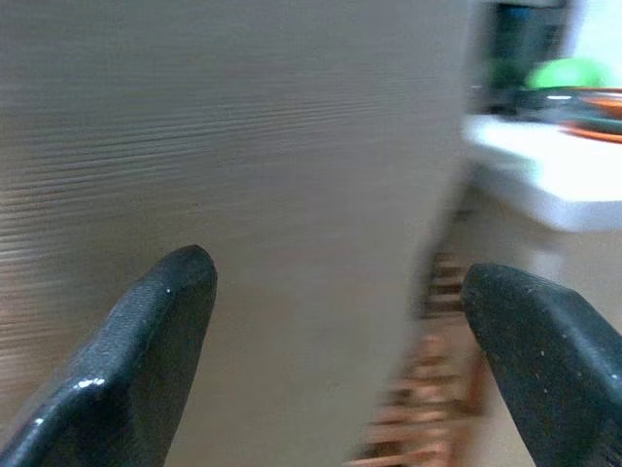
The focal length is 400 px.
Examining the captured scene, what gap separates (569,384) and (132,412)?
0.069 metres

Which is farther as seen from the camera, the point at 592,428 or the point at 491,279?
the point at 491,279

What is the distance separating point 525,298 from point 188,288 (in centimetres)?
6.6

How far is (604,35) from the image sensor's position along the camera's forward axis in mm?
878

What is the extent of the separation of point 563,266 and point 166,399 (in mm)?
488

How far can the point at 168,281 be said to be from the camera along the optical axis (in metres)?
0.077

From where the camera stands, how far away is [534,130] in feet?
2.528

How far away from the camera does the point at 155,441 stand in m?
0.068

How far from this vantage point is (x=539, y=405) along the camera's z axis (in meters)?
0.070

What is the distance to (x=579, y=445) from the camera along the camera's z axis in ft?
0.198

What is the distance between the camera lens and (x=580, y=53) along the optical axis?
905 mm

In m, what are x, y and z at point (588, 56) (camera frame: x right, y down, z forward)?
(0.624, -0.399, 0.897)

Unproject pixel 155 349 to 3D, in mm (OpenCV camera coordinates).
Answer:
(-26, 19, 64)

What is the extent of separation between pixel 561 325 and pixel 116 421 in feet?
0.238

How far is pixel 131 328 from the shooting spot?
0.208ft

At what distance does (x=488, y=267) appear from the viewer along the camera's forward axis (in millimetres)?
95

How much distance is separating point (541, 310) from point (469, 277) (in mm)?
28

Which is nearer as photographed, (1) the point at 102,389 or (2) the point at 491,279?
(1) the point at 102,389

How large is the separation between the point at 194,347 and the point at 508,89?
3.250ft

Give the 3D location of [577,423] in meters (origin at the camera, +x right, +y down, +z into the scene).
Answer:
(0.041, 0.030, 0.061)
